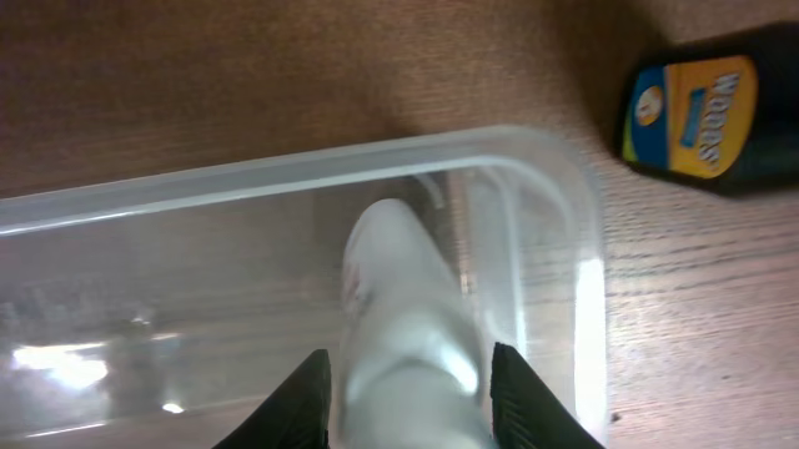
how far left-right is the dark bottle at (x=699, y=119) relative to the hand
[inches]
I'd say 3.7 in to the right.
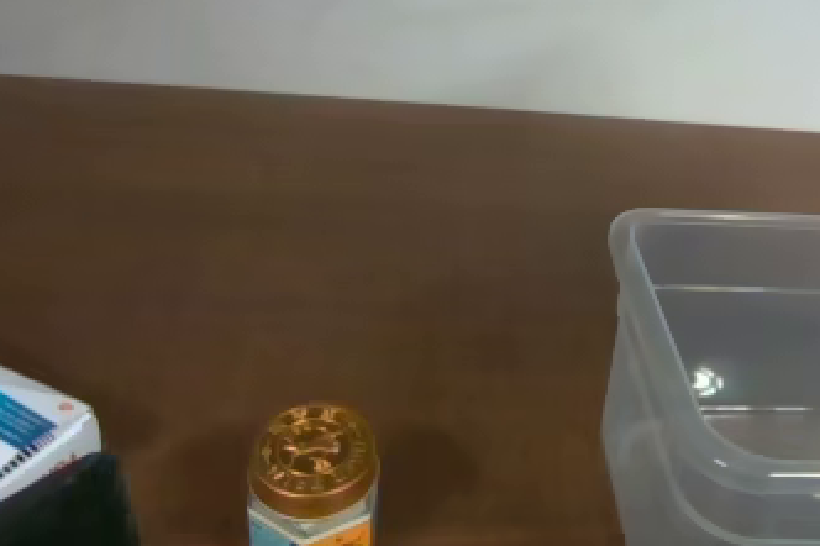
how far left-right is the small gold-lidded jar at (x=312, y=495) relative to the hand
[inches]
I'd say 2.5 in to the left.
